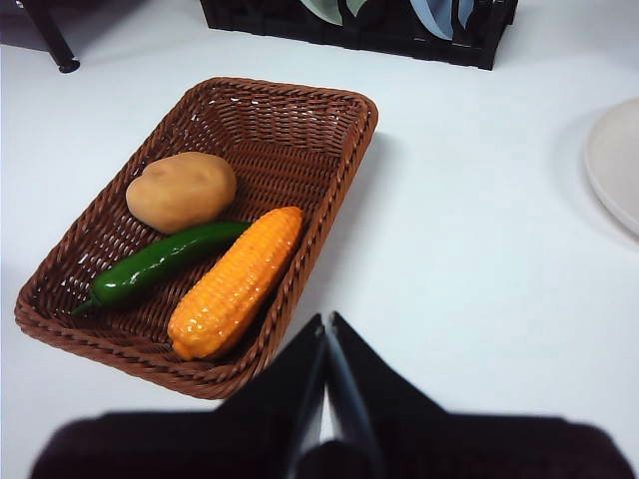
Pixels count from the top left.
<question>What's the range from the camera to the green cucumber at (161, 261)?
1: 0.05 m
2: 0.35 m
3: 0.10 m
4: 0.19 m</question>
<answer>2</answer>
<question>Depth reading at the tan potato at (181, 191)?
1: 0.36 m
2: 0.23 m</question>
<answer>1</answer>
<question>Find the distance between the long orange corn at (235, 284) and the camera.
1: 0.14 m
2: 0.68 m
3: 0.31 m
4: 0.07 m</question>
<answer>3</answer>
